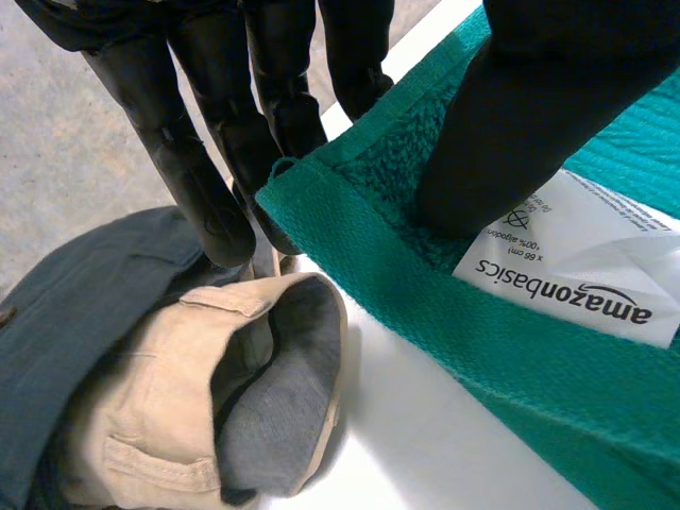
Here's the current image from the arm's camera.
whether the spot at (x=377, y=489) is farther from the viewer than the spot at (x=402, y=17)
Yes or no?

No.

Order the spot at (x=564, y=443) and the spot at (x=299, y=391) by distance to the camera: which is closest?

The spot at (x=564, y=443).

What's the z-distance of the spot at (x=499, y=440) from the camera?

6 inches.

